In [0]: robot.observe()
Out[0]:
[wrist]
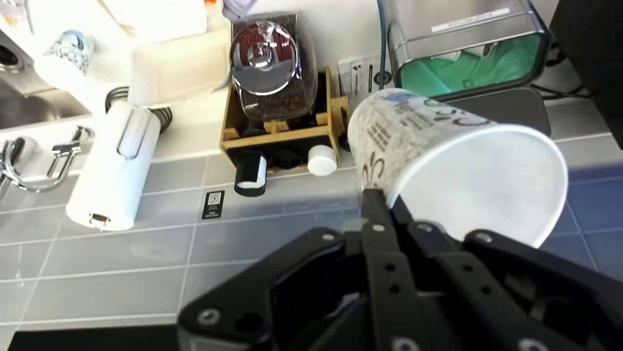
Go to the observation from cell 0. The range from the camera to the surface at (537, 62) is 590 millimetres.
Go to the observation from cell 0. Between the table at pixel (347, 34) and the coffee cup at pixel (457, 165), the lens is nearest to the coffee cup.
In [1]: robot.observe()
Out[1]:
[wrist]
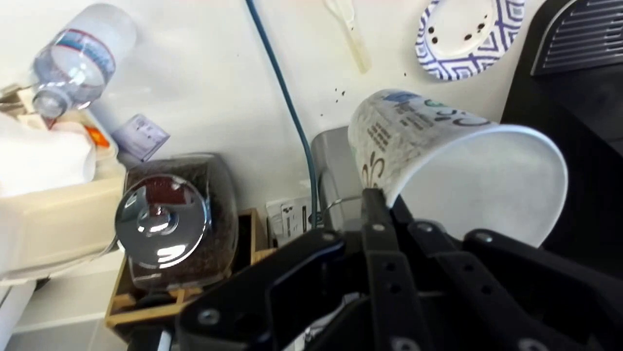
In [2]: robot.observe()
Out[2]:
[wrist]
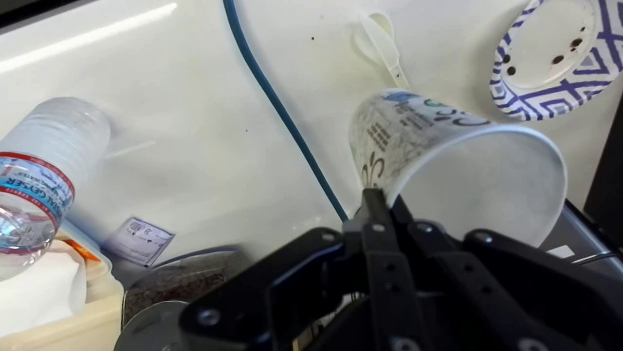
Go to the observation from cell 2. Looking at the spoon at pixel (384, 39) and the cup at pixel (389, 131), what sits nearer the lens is the cup.
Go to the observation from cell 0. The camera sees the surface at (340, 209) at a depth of 775 millimetres.
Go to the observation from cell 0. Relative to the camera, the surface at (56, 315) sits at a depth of 794 millimetres.
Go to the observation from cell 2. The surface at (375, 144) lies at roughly 190 millimetres from the camera.
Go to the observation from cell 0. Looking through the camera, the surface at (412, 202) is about 217 millimetres away.
